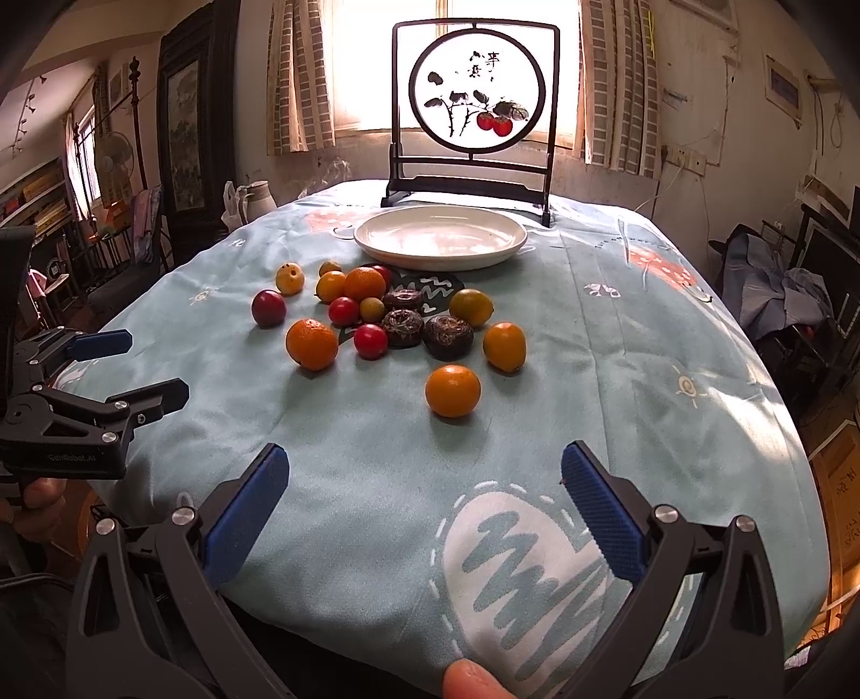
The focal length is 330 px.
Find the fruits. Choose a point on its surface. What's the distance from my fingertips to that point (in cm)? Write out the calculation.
Where the fingertips would meet: pixel (429, 441), depth: about 12.9 cm
Fruits: pixel (398, 318), depth: about 30.6 cm
Forward = object depth - fingertip depth = 30.6 - 12.9 = 17.7 cm
Right of the fingertips: about -2.7 cm
Down from the fingertips: about -6.7 cm
Distance = sqrt(forward^2 + right^2 + down^2) = sqrt(17.7^2 + (-2.7)^2 + (-6.7)^2) = 19.1 cm
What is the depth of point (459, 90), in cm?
53.8
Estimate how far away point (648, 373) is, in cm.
25.4
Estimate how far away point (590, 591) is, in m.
0.120
